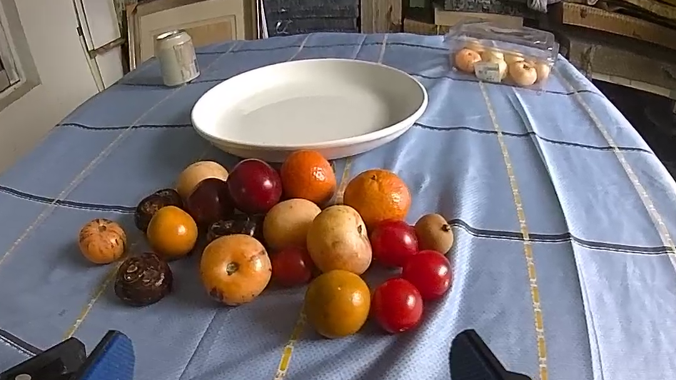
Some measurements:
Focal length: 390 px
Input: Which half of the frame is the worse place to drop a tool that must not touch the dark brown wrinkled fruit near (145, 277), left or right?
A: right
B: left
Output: B
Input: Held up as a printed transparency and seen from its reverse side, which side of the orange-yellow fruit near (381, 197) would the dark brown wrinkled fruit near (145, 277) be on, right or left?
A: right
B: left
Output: A
